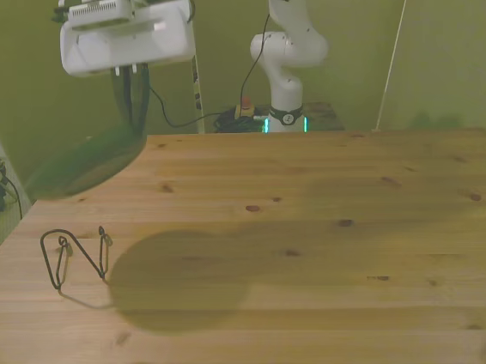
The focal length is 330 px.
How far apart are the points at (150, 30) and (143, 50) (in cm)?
2.8
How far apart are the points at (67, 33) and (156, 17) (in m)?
0.139
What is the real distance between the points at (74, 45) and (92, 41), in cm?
3.0
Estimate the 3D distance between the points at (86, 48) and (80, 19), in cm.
4.0
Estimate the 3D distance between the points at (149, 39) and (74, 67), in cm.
13.1
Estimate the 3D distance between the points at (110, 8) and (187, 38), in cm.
11.6
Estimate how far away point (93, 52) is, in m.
0.483
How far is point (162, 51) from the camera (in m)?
0.461
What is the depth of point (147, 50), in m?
0.465
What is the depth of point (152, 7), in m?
0.459
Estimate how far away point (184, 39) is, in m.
0.453
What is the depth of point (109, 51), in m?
0.477
